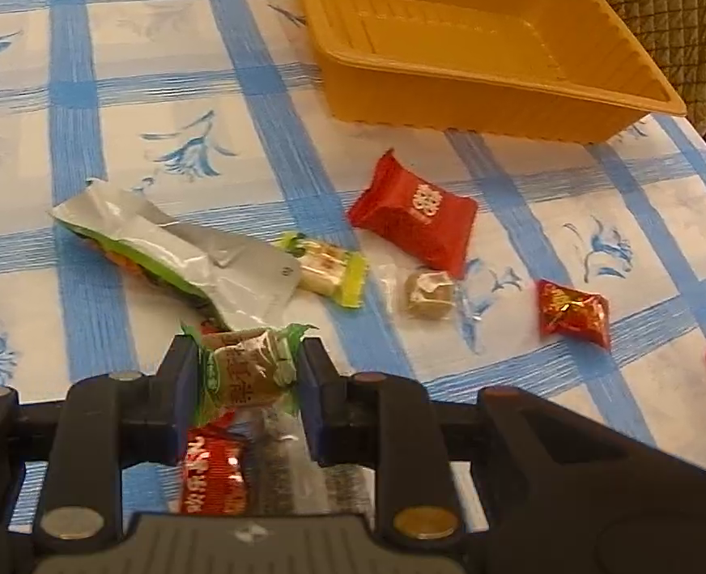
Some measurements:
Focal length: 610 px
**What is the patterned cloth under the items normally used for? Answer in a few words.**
Covering a table

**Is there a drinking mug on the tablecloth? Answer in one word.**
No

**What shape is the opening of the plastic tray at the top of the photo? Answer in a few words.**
Rectangular with rounded corners

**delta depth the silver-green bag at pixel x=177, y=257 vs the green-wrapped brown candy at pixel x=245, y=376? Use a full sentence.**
Taking the green-wrapped brown candy at pixel x=245, y=376 as the reference, the silver-green bag at pixel x=177, y=257 is farther away by 4.1 inches.

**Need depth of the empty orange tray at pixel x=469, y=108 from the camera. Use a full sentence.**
The photo places the empty orange tray at pixel x=469, y=108 at a depth of 14.1 inches.

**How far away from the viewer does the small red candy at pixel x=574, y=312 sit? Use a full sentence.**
From where the picture was taken, the small red candy at pixel x=574, y=312 is about 11.9 inches away.

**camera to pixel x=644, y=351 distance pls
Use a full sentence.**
The camera sees pixel x=644, y=351 at a depth of 12.7 inches.

